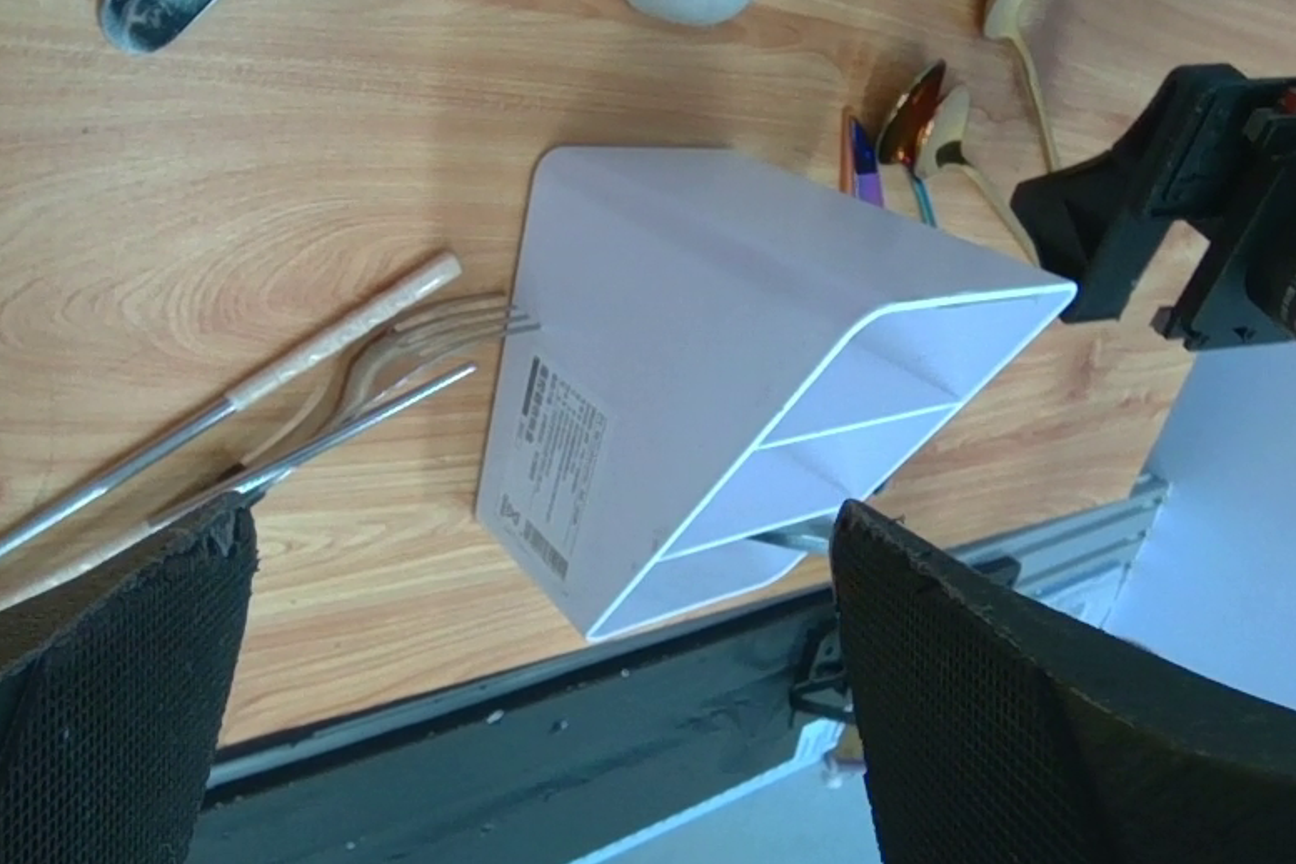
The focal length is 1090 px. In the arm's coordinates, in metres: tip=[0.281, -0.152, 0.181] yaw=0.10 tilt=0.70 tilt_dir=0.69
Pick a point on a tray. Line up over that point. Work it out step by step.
Tray: pixel (664, 347)
Going straight down, the gripper lands at: (148, 176)
Offset right in the image ≈ 0.112 m
Offset up in the image ≈ -0.048 m
Image right, in the arm's axes = (cos(yaw), sin(yaw)) = (cos(0.10), sin(0.10)) = (0.995, 0.100)
Image up, in the arm's axes = (-sin(yaw), cos(yaw)) = (-0.100, 0.995)
Move = offset right · image right + offset up · image up = 0.112 · (0.995, 0.100) + (-0.048) · (-0.100, 0.995) = (0.116, -0.037) m
Goal = tip + move = (0.281, -0.152) + (0.116, -0.037) = (0.397, -0.189) m
Length of the move = √(0.116² + (-0.037)²) = 0.122 m
Lined up before moving (within 0.02 m)? 0.122 ≥ 0.02, so no
